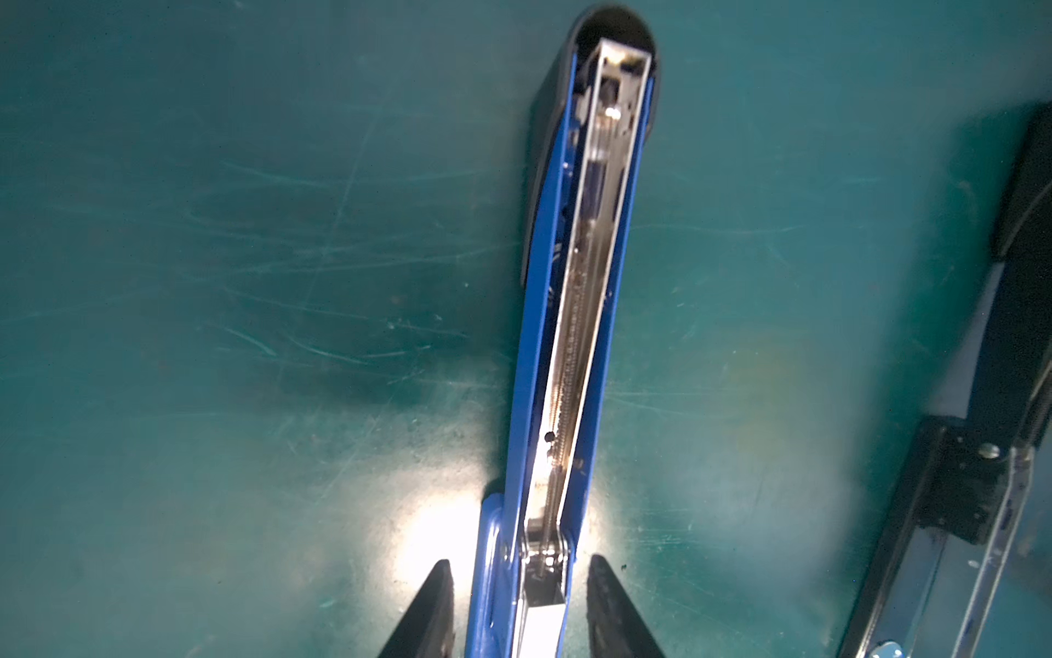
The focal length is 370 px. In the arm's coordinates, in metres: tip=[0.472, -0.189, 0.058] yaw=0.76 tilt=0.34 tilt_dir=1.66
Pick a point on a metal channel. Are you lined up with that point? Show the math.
Metal channel: at (615, 72)
Where the gripper would land: (500, 511)
Gap right in the image: about 0.030 m
Gap up in the image: about 0.115 m
Image right, in the arm's axes = (cos(yaw), sin(yaw)) = (cos(0.76), sin(0.76)) = (0.725, 0.689)
Image up, in the arm's axes = (-sin(yaw), cos(yaw)) = (-0.689, 0.725)
Move = gap right * image right + gap up * image up = 0.030 * (0.725, 0.689) + 0.115 * (-0.689, 0.725) = (-0.057, 0.104) m
Goal = tip + move = (0.472, -0.189) + (-0.057, 0.104) = (0.415, -0.085) m
Length of the move = sqrt((-0.057)^2 + 0.104^2) = 0.119 m
Lined up (within 0.02 m)? 0.119 >= 0.02, so no
